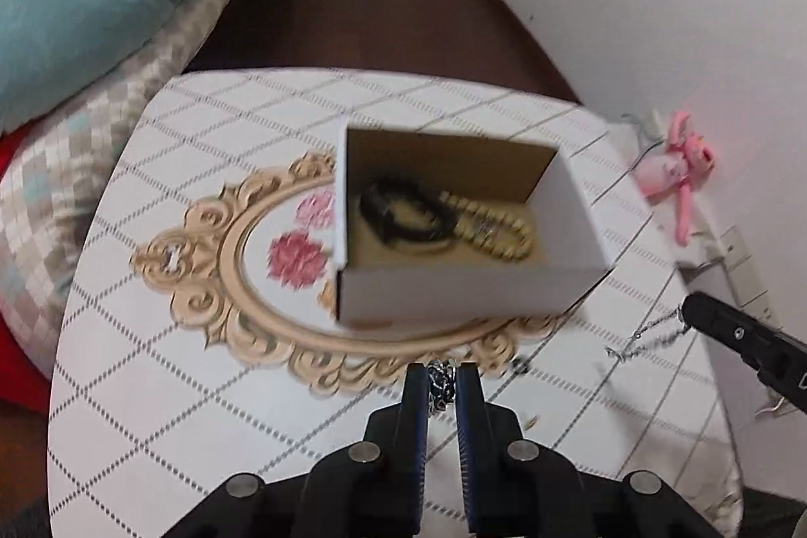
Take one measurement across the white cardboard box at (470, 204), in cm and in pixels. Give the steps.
Real size: about 13.5 cm
Edge pixels: (467, 135), (475, 318)
Size in the image = sqrt((475 - 467)^2 + (318 - 135)^2) = 183 px
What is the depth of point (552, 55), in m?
1.340
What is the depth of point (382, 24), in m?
1.358
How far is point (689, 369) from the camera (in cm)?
30.5
